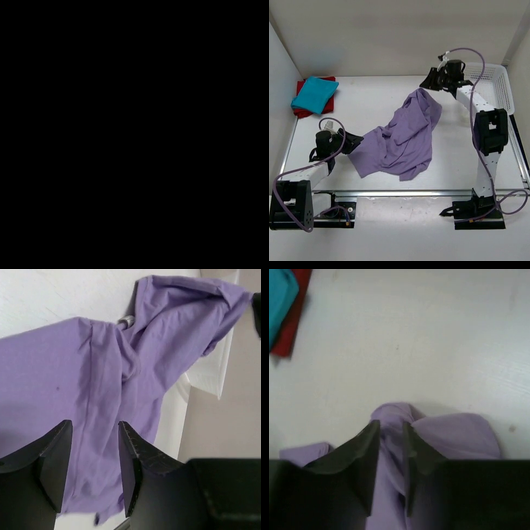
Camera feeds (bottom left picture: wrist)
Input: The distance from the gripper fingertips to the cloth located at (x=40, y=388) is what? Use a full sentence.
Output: The straight-line distance between the gripper tips and the cloth located at (x=40, y=388) is 7.6 cm.
